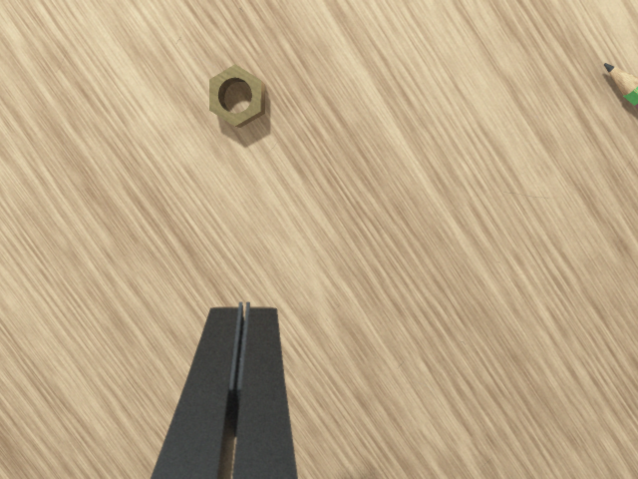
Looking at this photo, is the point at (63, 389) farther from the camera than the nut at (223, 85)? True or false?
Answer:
true
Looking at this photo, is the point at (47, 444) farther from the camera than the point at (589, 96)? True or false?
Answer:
true
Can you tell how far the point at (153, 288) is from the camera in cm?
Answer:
around 21.3 cm
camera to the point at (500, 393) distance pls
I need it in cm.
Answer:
around 21.1 cm
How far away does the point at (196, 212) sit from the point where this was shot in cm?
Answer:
around 20.7 cm
